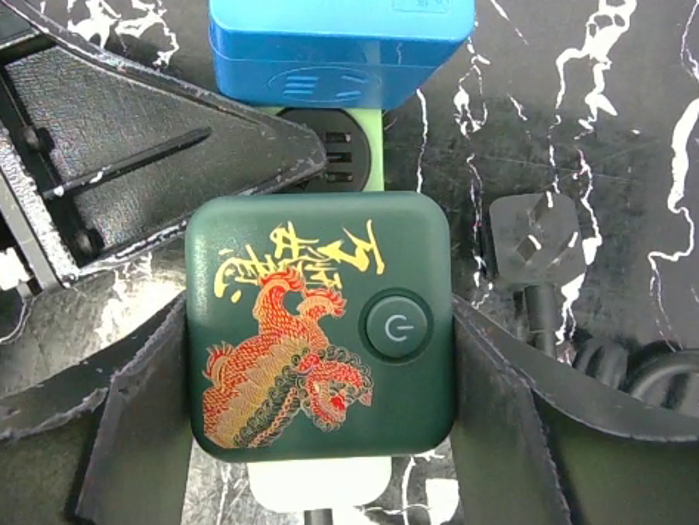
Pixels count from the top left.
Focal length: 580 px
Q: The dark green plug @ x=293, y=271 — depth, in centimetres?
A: about 11.7 centimetres
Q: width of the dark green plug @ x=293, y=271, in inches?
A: about 2.2 inches
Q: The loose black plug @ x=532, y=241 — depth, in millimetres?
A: about 222 millimetres
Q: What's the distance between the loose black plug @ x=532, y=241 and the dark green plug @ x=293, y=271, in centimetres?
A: about 13.5 centimetres
